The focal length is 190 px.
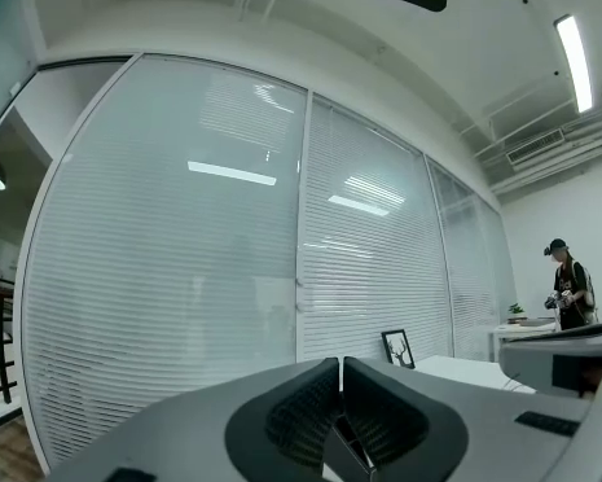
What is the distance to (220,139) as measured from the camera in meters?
0.839

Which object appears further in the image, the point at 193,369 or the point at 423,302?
the point at 423,302

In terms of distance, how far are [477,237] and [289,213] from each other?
1.873 m

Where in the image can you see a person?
(567,284)

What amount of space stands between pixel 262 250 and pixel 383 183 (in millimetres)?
860

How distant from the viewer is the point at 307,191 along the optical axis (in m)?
0.904

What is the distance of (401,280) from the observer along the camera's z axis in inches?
36.95

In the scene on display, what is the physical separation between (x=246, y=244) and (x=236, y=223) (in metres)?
0.090

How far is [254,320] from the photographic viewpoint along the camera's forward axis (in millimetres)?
655

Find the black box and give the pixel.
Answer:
(355,455)

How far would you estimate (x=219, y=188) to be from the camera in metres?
0.768

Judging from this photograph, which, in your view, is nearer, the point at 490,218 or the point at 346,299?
the point at 346,299

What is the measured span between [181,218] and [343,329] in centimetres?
76.5

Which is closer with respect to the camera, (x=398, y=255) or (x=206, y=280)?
(x=206, y=280)

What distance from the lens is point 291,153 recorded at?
0.946 meters

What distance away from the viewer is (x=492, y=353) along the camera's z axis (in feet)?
3.504

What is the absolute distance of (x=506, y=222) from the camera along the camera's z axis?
1947 mm

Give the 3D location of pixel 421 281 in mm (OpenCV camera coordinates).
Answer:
(707, 236, 992)

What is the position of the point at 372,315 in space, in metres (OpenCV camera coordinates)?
(0.322, 0.344, 0.812)
